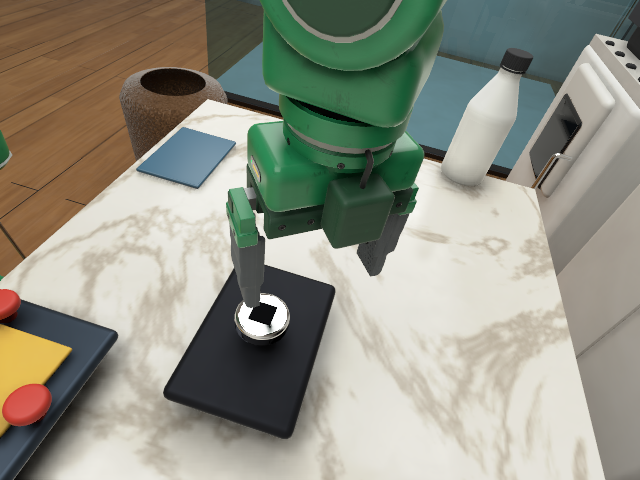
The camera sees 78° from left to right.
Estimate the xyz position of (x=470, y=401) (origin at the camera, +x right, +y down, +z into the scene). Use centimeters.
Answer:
(14.5, 15.6, 38.0)

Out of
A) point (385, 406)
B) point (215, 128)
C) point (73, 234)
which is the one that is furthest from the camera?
point (215, 128)

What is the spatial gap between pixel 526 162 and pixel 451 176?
1343 mm

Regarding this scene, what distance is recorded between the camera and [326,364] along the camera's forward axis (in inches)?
15.11

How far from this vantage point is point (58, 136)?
197.5 cm

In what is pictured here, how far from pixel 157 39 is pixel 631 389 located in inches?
134.97

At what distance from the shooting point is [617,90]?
120.8 cm

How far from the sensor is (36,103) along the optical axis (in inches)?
84.67

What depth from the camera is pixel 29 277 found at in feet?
1.317

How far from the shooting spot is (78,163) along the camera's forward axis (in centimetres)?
185.3

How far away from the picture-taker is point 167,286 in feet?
1.376

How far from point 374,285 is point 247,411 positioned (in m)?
0.213

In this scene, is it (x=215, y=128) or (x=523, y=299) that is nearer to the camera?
(x=523, y=299)

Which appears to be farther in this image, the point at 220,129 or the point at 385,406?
the point at 220,129

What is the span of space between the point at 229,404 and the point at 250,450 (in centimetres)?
4.5

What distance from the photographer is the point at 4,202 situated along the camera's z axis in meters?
1.611

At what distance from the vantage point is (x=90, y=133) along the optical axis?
80.04 inches

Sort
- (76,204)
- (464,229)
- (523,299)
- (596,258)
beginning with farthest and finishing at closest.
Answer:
(76,204), (596,258), (464,229), (523,299)

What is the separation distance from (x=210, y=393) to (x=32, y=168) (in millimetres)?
1954

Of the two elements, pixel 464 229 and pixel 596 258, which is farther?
pixel 596 258

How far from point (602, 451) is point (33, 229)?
1.940 m

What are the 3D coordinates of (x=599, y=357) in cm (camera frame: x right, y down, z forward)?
(69.9, 29.4, 98.5)

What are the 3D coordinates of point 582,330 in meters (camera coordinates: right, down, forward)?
(0.720, 0.248, 1.080)
